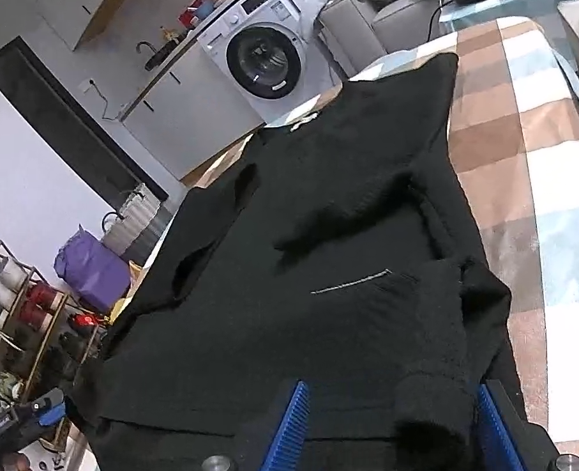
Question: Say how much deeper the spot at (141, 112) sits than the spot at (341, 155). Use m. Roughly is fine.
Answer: approx. 2.6 metres

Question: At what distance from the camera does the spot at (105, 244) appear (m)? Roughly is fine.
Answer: approx. 1.9 metres

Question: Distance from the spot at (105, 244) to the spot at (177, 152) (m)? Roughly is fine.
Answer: approx. 1.5 metres

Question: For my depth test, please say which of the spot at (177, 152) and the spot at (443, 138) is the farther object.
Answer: the spot at (177, 152)

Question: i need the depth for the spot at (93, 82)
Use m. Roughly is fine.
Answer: approx. 3.0 metres

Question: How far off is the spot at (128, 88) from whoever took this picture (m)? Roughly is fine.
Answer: approx. 3.2 metres

